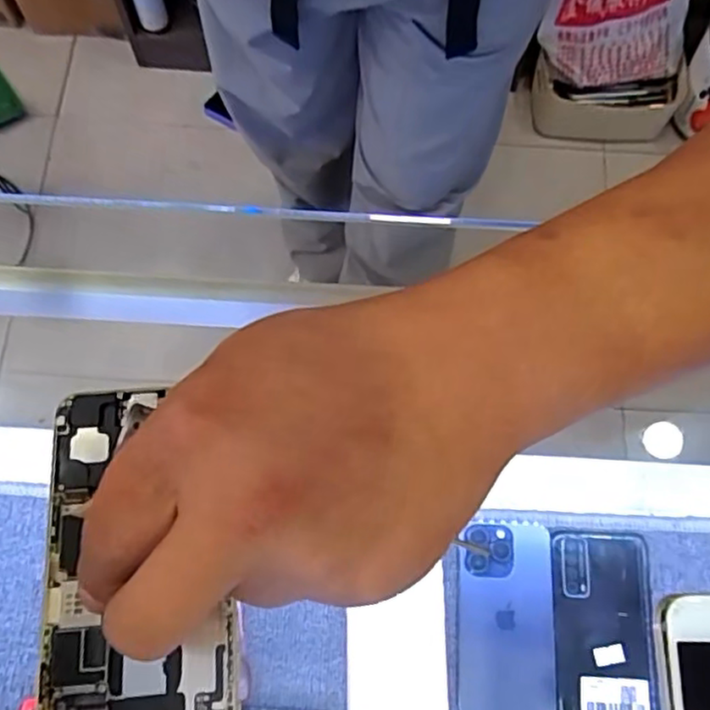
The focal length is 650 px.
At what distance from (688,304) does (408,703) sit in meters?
0.366

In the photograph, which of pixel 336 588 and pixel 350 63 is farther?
pixel 350 63

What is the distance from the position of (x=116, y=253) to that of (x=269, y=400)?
51.53 inches

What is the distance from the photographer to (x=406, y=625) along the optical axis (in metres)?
0.461

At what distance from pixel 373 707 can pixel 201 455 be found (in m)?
0.364

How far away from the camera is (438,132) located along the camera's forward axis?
0.720 meters

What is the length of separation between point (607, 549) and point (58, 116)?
1409 millimetres

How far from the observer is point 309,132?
0.881m

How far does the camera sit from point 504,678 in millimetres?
449

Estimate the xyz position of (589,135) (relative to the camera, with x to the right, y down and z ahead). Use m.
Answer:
(0.488, -0.443, 1.403)

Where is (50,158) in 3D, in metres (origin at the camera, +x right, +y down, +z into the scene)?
(-0.622, -0.391, 1.396)

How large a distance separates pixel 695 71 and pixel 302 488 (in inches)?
58.65

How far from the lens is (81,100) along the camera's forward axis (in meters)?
1.462

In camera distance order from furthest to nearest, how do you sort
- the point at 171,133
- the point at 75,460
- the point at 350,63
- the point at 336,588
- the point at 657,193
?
the point at 171,133, the point at 350,63, the point at 75,460, the point at 657,193, the point at 336,588

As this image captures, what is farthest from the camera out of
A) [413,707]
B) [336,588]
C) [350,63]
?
[350,63]

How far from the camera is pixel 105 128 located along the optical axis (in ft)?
4.672

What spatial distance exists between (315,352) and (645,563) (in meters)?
0.420

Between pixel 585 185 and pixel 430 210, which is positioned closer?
pixel 430 210

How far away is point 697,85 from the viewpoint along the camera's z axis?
1345 millimetres

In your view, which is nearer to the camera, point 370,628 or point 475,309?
point 475,309

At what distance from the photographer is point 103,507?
179mm

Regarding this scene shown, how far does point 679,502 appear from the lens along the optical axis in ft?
1.669

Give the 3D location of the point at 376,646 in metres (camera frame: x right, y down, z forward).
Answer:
(0.016, 0.217, 0.455)
